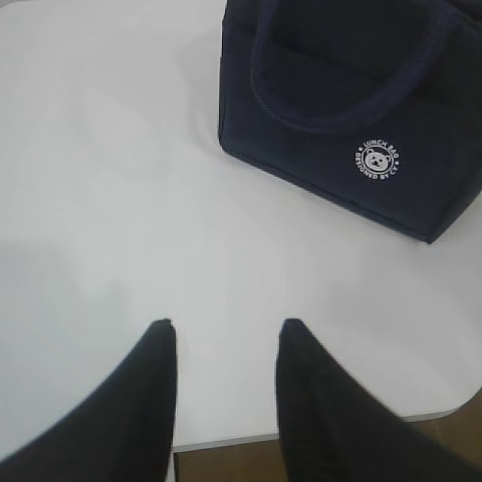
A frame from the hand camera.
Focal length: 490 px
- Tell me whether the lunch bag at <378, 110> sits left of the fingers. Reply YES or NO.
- NO
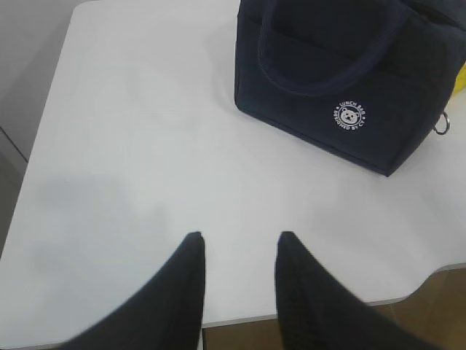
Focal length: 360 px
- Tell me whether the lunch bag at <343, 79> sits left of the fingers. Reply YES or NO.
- NO
